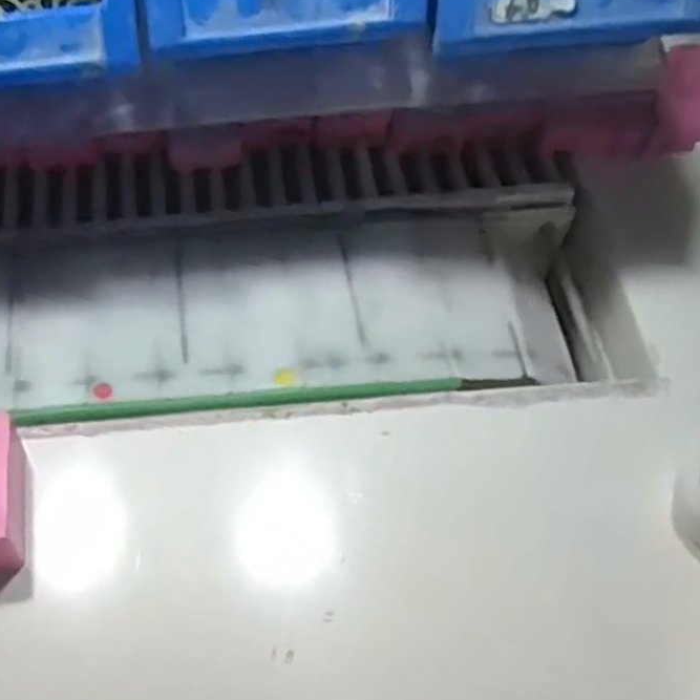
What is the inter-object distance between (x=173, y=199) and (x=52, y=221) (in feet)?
0.250

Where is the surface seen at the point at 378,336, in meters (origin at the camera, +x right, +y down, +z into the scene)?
(0.011, -0.005, 0.463)

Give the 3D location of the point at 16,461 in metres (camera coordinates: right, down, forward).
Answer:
(-0.167, 0.055, 0.389)

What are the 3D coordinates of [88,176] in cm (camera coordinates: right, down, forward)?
(-16.7, -10.8, 52.4)

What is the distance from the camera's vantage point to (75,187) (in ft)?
1.706

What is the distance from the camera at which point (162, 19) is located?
378 millimetres

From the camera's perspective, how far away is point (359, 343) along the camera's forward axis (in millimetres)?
457

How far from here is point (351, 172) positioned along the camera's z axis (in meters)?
0.549

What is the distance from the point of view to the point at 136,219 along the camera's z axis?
1.677ft

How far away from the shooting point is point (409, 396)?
45.3 cm

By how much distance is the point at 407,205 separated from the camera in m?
0.536

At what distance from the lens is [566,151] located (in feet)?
1.872

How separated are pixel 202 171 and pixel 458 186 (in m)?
0.157

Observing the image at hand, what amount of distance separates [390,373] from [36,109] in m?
0.219

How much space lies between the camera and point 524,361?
47.0 cm
